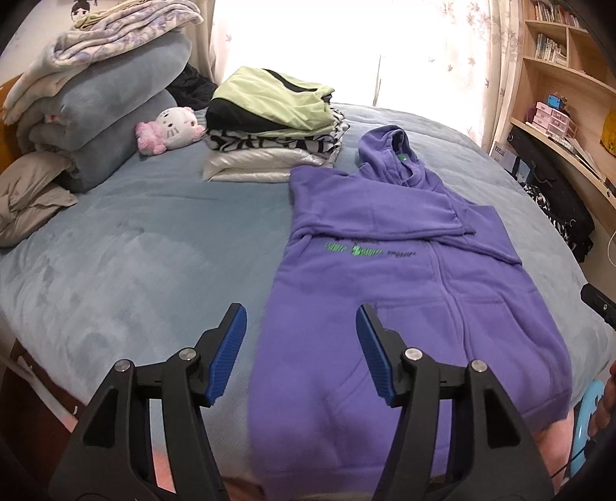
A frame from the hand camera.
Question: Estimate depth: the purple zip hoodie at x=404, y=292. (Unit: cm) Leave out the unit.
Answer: 32.4

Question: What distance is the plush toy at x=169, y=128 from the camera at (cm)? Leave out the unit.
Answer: 65.9

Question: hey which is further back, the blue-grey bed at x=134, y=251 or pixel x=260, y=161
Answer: pixel x=260, y=161

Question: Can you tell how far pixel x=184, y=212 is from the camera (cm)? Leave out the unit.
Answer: 43.8

